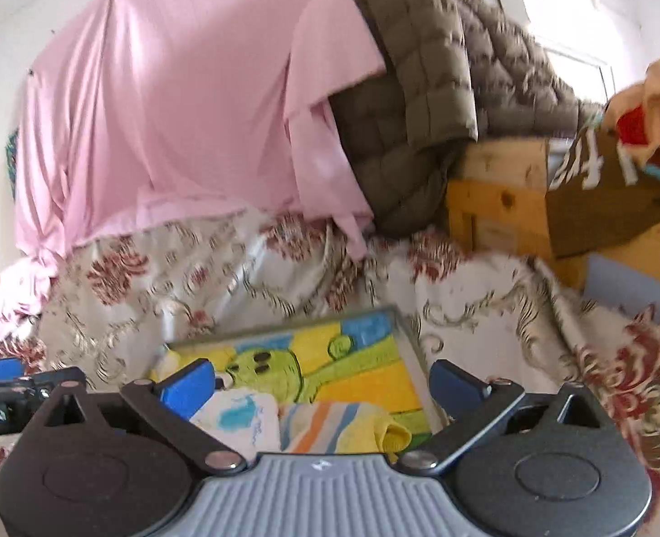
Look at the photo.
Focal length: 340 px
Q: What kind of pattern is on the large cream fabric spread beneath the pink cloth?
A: Red floral motifs with scrolling vines
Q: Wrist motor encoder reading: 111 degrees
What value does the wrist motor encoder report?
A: 111 degrees
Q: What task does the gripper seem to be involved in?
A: Handling or folding small cloths
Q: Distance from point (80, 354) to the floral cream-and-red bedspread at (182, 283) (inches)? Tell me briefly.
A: Looks like 9.0 inches.
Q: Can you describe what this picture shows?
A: A gripper's two jaws face a colorful framed picture and some small folded cloths on patterned fabric, with a pink cloth and a brown quilted item draped behind.
